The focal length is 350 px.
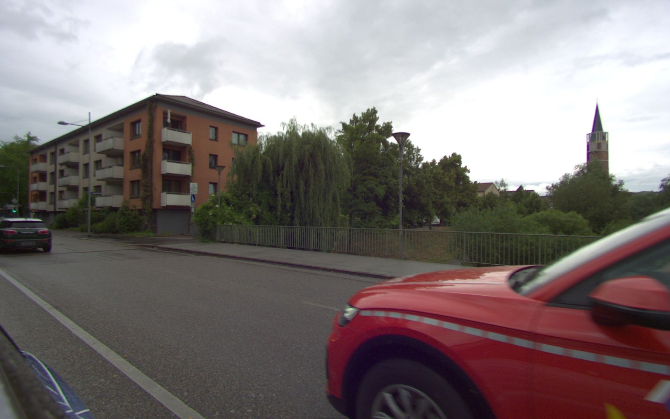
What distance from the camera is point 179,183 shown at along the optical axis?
32937 mm

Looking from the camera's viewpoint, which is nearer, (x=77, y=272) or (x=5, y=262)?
(x=77, y=272)

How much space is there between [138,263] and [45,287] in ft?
15.3

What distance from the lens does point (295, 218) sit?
2237 centimetres

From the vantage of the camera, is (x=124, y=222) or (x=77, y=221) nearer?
(x=124, y=222)

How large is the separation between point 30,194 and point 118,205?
3581cm

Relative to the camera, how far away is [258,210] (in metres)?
21.5

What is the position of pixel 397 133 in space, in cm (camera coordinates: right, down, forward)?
(239, -253, 1222)

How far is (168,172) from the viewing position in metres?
30.4

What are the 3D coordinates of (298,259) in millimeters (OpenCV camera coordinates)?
(-1104, 1768, 12256)

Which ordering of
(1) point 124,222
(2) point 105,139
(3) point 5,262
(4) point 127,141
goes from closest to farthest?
(3) point 5,262 → (1) point 124,222 → (4) point 127,141 → (2) point 105,139

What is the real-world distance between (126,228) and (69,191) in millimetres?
22965

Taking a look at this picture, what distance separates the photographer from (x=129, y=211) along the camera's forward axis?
97.8 feet

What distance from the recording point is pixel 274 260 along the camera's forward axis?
12332mm

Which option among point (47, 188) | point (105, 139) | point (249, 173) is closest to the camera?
point (249, 173)

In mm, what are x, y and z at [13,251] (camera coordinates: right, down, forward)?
(-12843, 1708, 14145)

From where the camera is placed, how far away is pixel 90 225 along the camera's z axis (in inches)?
1367

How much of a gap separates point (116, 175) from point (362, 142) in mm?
24052

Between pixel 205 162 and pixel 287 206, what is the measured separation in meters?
15.4

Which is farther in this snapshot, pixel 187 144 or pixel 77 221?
pixel 77 221

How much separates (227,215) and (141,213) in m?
15.4

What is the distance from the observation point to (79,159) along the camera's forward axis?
4240cm

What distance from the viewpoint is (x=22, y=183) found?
67860 millimetres
